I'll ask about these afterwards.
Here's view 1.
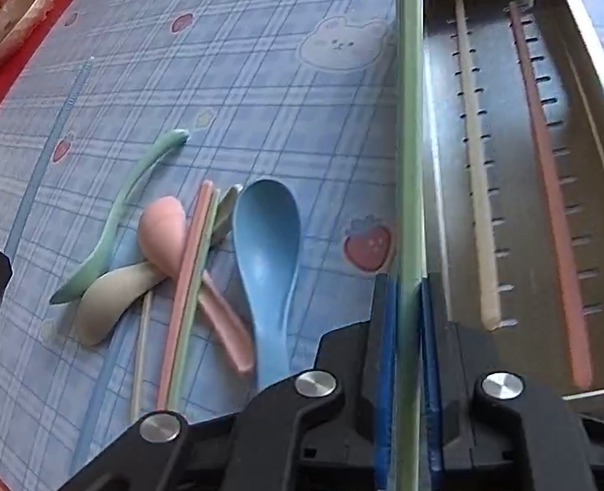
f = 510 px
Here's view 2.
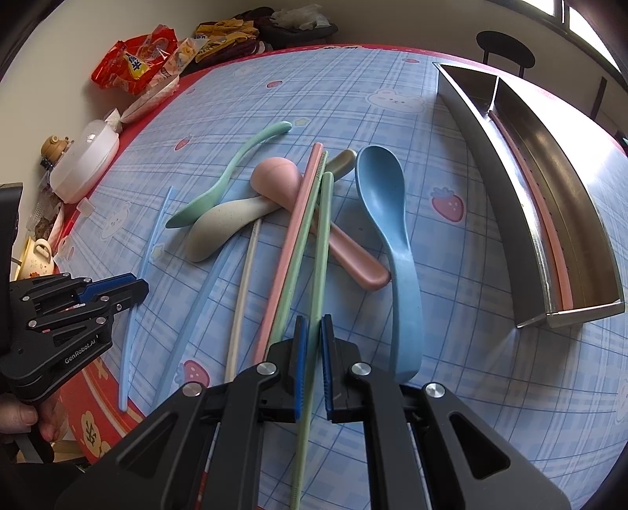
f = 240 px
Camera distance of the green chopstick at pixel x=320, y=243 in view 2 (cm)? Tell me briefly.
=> Its depth is about 14.1 cm.
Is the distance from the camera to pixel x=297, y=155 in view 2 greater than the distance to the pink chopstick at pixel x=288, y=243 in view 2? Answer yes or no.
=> Yes
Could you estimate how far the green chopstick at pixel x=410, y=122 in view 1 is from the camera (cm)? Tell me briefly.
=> That's 13.8 cm.
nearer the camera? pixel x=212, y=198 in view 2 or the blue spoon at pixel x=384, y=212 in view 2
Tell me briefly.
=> Going with the blue spoon at pixel x=384, y=212 in view 2.
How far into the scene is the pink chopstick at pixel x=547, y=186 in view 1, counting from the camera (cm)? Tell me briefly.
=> Depth: 21.2 cm.
